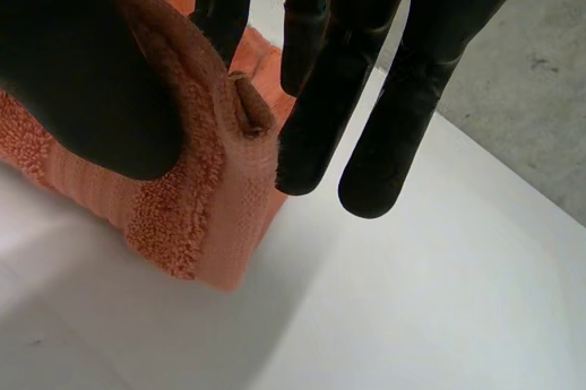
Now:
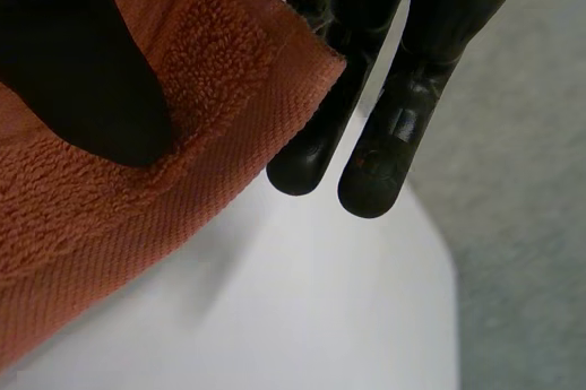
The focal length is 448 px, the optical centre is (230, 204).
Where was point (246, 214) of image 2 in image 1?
[443, 261]
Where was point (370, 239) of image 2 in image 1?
[543, 261]
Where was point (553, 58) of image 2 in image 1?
out of view
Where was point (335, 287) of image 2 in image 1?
[533, 310]
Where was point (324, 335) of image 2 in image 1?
[542, 353]
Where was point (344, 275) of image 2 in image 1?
[536, 298]
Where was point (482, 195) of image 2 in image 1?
out of view
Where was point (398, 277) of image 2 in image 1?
[583, 292]
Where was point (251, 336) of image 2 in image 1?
[488, 359]
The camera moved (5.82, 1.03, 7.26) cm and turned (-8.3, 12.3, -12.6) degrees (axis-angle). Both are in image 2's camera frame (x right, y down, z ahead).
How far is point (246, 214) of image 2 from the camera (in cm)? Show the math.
Same point in image 1: (443, 261)
Lens distortion: small
Corrected for the turn = (443, 261) rotated by (8.3, -12.3, 12.6) degrees = (324, 226)
Parallax in x = 324 - 246 = 78 px
Pixels from centre = 324 - 230 = 94 px
Depth = (focal length * move right - pixels from centre * move ahead) / parallax = (448 * 5.82 - 94 * 7.26) / 78 = (2607.36 - 682.44) / 78 = 1924.92 / 78 = 24.7 cm
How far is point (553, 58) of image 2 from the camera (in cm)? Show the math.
Same point in image 1: out of view, so can't triangulate
Depth ≈ 42.6 cm
